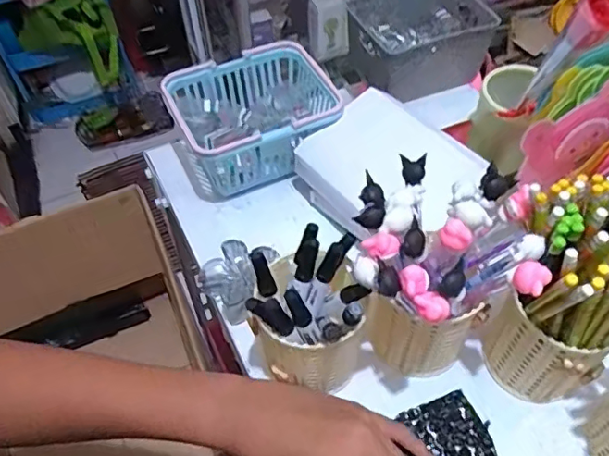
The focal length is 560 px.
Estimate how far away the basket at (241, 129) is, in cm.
59.2
